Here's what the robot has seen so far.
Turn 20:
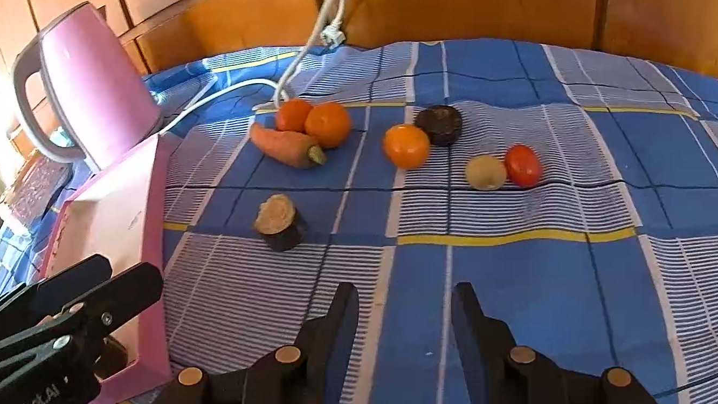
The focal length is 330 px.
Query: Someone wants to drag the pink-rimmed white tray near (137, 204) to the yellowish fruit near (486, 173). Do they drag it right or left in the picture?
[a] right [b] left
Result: a
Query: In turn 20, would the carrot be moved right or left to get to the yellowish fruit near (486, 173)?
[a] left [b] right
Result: b
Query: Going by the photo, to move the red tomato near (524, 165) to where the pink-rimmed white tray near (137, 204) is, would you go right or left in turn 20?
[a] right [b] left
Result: b
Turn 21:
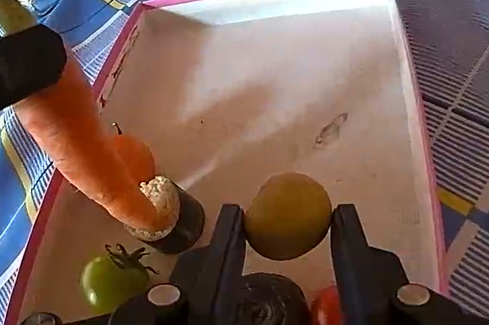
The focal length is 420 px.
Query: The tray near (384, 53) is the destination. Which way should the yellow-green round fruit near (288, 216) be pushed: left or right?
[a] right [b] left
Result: a
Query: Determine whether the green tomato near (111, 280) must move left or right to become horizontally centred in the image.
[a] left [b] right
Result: b
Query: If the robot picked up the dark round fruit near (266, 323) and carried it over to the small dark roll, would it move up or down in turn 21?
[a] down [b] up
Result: b
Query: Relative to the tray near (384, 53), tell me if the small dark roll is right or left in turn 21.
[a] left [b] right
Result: a
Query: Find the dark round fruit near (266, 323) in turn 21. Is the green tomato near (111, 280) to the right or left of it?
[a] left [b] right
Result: a
